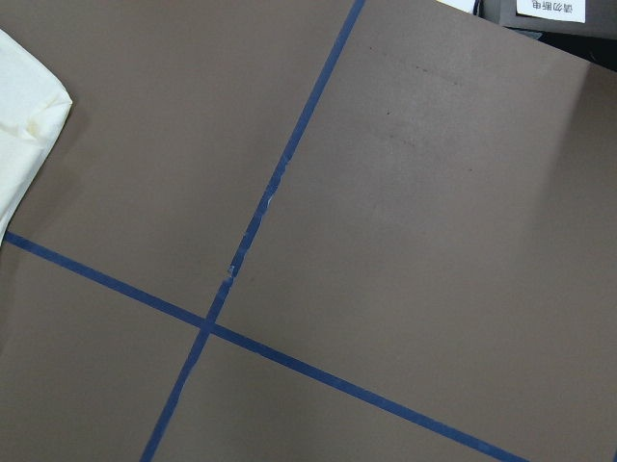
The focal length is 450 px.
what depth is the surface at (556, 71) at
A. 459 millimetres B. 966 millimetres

A

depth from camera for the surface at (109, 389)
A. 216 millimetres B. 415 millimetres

B

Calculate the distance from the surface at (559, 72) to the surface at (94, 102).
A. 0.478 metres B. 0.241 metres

A

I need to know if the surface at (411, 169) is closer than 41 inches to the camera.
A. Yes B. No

A

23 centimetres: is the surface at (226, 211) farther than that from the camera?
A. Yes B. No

A

